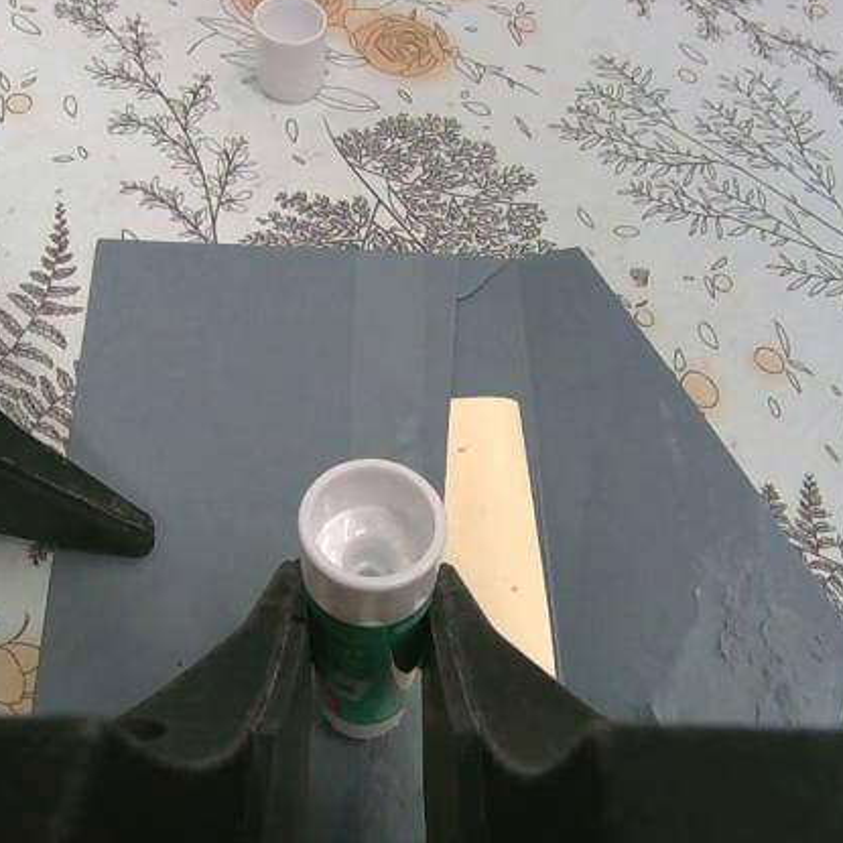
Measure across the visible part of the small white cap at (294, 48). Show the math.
Actual size: about 1.9 cm
Endpoints: (256, 48), (326, 48)
Size in pixels = 326 - 256 = 70 px
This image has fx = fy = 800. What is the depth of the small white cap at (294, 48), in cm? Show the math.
Distance = focal length * actual size / size in pixels = 800 * 1.9 / 70 = 21.7 cm
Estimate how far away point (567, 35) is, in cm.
25.8
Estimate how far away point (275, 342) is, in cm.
19.9
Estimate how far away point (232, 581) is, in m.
0.174
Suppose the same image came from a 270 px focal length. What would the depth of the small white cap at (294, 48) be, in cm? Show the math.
Distance = focal length * actual size / size in pixels = 270 * 1.9 / 70 = 7.3 cm
